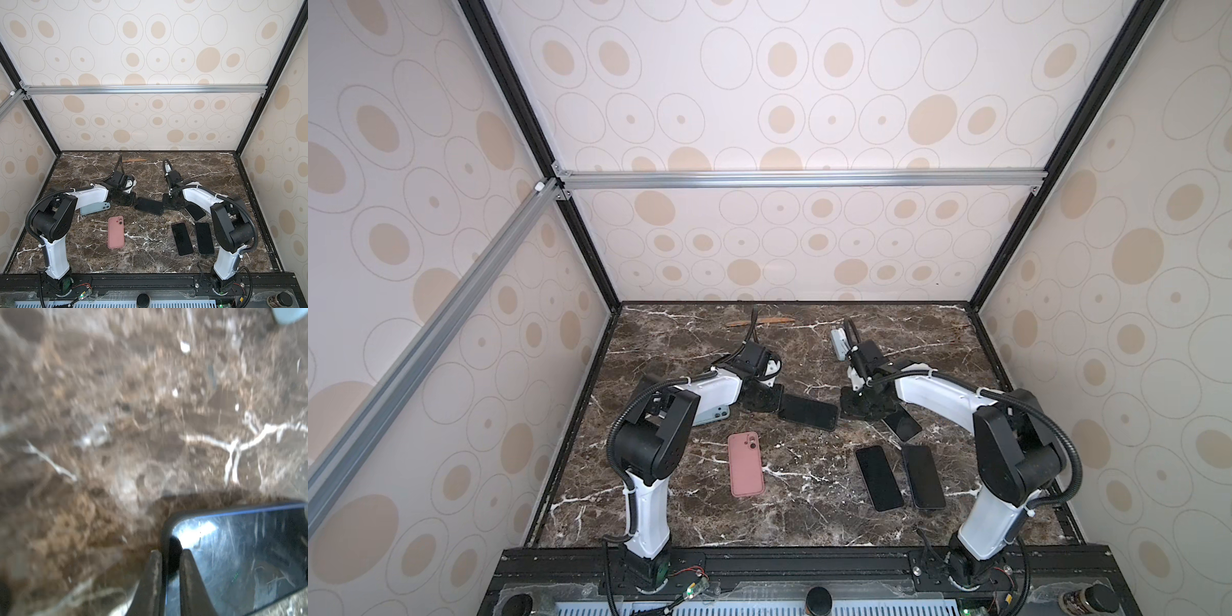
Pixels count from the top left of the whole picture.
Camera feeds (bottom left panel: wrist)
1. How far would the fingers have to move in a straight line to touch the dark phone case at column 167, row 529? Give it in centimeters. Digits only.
1.6
